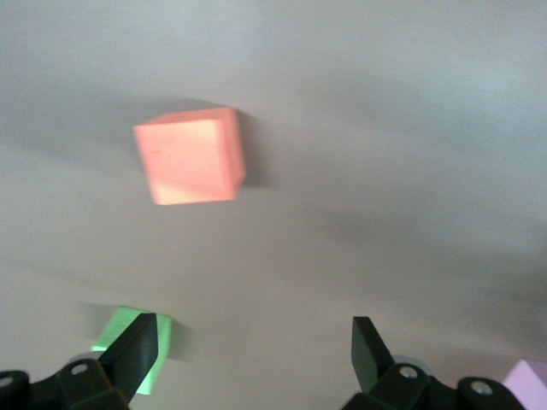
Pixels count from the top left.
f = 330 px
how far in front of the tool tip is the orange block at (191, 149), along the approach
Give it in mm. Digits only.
86

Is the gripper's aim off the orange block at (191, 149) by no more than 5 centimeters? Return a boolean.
false

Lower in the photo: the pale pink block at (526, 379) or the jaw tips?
the pale pink block at (526, 379)

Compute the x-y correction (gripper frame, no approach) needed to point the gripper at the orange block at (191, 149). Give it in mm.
52 to the left / 99 up

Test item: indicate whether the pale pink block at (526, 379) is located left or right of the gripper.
right

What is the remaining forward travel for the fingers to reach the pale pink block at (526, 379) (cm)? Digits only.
22

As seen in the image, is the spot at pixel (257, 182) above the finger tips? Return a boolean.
true

